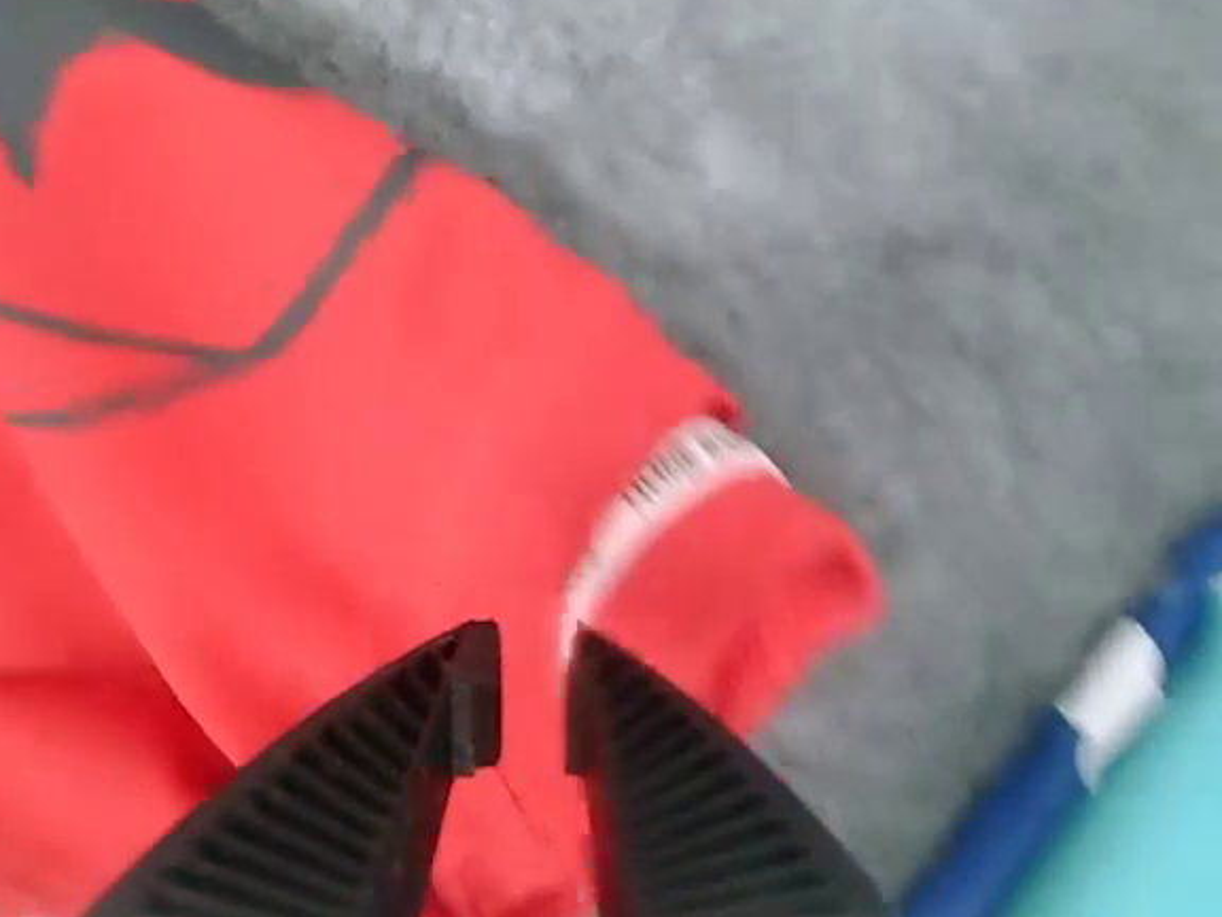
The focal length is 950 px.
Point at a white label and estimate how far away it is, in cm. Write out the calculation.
Location: (701, 457)
Edge pixels: (564, 594), (745, 440)
Apparent size = √((745 - 564)² + (594 - 440)²) = 238 px
Real size ≈ 4.1 cm
Distance from the camera = focal length · real size / apparent size = 950 · 4.1 / 238 = 16.4 cm
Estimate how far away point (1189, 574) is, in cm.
17.3
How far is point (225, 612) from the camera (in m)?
0.164
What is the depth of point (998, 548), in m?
0.179
